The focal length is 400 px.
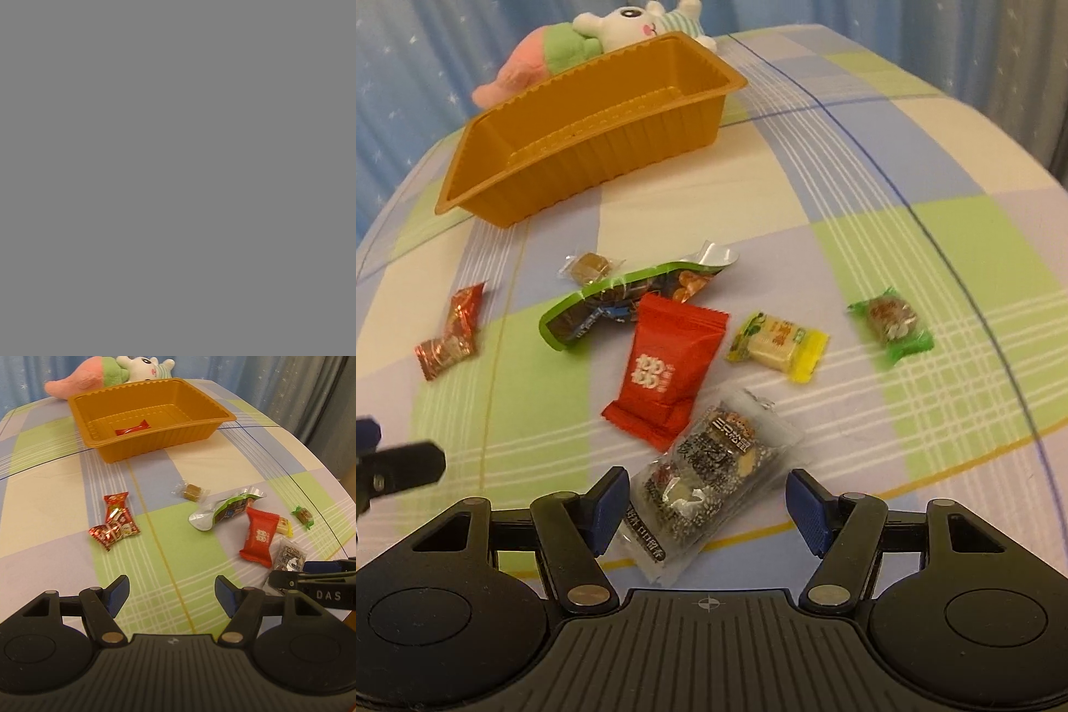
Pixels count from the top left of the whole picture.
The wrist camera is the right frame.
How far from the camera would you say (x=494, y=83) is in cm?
48.9

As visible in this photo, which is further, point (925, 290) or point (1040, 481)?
point (925, 290)

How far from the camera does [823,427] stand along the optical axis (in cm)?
18.1

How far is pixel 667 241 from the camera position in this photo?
271 mm

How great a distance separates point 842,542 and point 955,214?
0.848 feet

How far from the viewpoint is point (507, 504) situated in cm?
18.9

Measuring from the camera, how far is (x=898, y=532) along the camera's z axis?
0.258 feet

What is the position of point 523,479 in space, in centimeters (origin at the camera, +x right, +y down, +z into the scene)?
(-10.1, 6.5, 19.6)

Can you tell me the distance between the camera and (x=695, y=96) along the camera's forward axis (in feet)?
0.878

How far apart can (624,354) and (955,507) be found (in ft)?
0.607

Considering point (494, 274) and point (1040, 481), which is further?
point (494, 274)

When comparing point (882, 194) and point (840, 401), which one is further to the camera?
point (882, 194)

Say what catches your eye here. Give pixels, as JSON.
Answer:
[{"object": "clear nut packet", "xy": [709, 482]}]

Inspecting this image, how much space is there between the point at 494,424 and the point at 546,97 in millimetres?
384

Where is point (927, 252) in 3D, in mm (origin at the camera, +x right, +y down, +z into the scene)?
(133, -65, 223)

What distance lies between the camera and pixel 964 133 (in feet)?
0.955

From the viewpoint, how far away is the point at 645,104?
401 millimetres

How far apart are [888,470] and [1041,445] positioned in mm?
84
